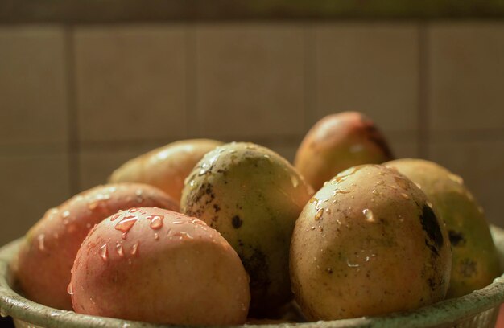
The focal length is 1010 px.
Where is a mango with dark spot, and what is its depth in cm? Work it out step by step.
Location: (251, 212)
Opposite edges: (227, 145), (282, 304)
Apparent size = sqrt((282 - 227)^2 + (304 - 145)^2) = 168 px
True size ≈ 9.5 cm
Distance = focal length * true size / apparent size = 1010 * 9.5 / 168 = 57.1 cm
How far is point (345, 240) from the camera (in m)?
0.52
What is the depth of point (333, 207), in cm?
53.0
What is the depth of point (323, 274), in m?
0.52
